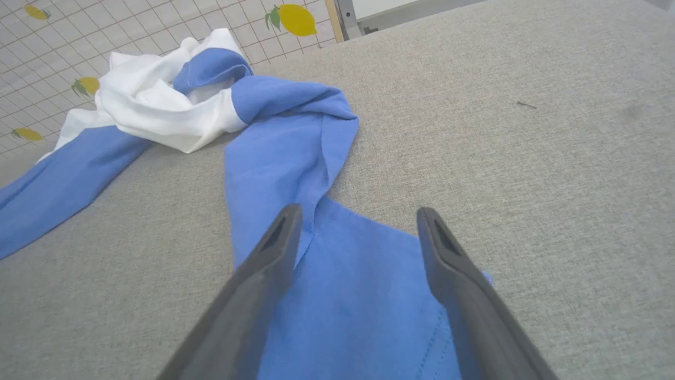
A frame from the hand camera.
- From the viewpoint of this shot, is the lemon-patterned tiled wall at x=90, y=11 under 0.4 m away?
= no
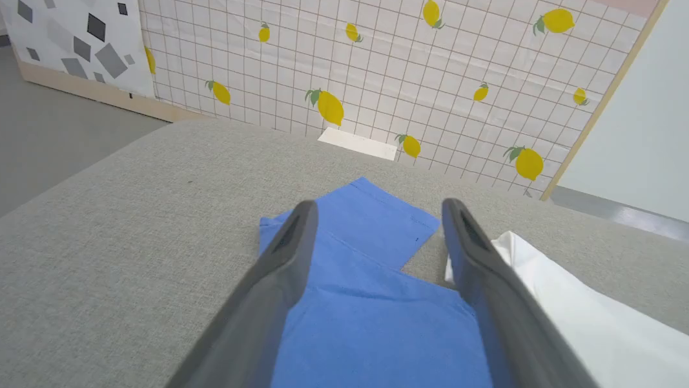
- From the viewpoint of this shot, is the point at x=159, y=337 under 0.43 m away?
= yes
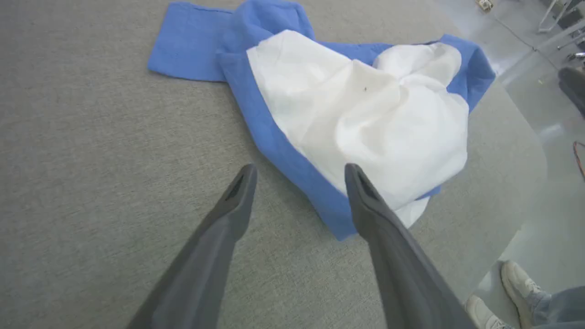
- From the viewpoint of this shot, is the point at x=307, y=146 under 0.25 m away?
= yes
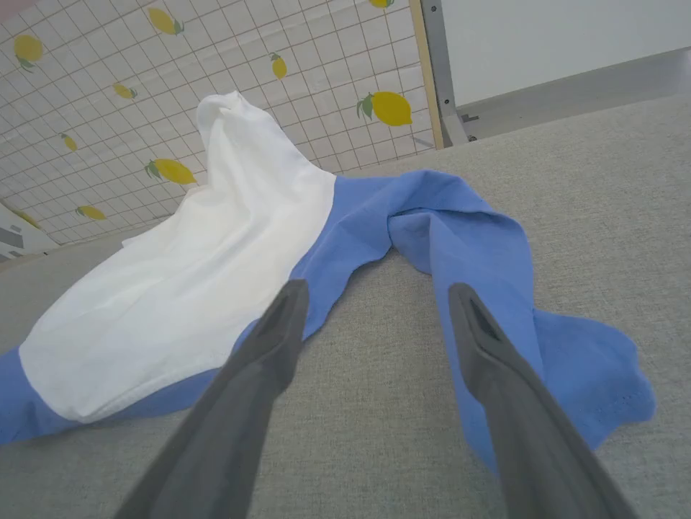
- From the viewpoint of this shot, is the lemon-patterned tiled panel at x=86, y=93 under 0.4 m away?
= no
